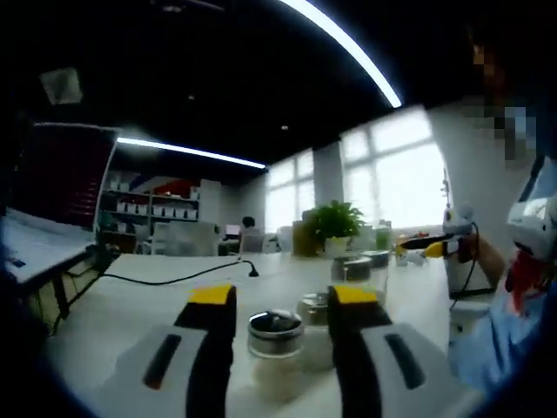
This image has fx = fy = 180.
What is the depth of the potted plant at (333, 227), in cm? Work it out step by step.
Actual span ≈ 33.7 cm
Edge pixels: (316, 240), (358, 210)
Span in pixels = √((358 − 316)² + (240 − 210)²) = 52 px
Distance from the camera = focal length × actual span ÷ span in pixels = 180 × 33.7 ÷ 52 = 116.7 cm
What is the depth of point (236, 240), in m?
3.117
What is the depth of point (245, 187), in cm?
586.0
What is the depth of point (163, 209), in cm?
413.9
